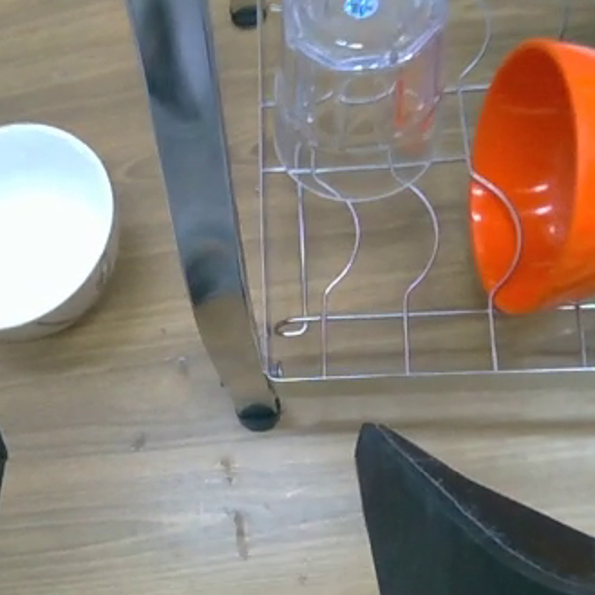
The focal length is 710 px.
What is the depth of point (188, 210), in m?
0.215
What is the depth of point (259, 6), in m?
0.452
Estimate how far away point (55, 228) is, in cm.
40.9
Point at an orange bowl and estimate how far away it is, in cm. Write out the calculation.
Position in the image: (586, 156)
Opposite edges: (572, 301), (593, 48)
Span in pixels = √((593 - 572)² + (301 - 48)²) = 254 px
Actual span ≈ 9.6 cm
Depth = focal length · actual span / span in pixels = 710 · 9.6 / 254 = 26.8 cm
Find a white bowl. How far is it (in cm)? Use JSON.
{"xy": [8, 246], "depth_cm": 40.8}
